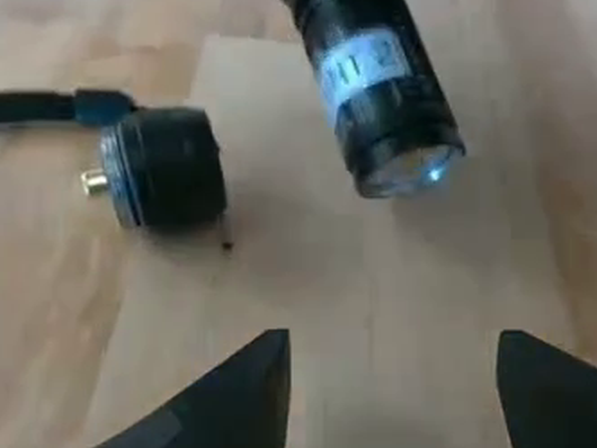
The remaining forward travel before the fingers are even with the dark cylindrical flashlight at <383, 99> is 4 centimeters.
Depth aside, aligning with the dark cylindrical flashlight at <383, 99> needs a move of 0 centimeters left and 4 centimeters up.
